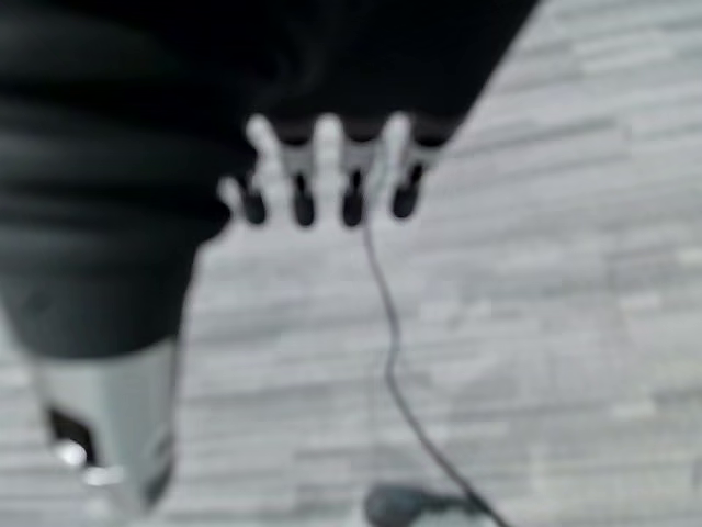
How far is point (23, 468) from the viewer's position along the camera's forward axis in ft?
2.00

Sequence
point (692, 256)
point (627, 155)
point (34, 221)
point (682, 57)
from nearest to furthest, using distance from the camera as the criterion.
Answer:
point (34, 221), point (692, 256), point (627, 155), point (682, 57)

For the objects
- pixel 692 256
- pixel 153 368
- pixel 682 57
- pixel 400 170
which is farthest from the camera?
pixel 682 57

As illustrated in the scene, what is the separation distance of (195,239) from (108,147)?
2.4 cm

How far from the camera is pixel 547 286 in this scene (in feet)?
1.96

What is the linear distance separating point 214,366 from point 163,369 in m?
0.59

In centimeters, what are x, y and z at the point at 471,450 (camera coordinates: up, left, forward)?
(-26.4, -21.2, 53.9)

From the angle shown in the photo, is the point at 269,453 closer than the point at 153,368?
No

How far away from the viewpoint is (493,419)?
548 mm

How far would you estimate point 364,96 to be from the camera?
0.09 m

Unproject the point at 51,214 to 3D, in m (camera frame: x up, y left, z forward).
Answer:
(0.012, 0.052, 0.064)

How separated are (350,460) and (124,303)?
1.847ft

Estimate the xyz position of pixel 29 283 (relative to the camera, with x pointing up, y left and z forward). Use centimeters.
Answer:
(-0.1, 6.2, 7.0)

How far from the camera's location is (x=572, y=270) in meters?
0.60

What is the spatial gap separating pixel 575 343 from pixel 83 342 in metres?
0.66

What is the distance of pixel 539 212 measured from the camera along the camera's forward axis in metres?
0.64

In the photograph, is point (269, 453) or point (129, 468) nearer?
point (129, 468)

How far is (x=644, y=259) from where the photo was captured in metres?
0.58

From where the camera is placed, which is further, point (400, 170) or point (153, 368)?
point (400, 170)

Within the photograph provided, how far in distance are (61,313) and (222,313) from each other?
0.63m

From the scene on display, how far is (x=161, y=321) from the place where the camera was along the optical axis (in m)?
0.09

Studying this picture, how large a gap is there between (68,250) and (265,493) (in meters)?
0.61

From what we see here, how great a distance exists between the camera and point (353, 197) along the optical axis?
0.455 feet
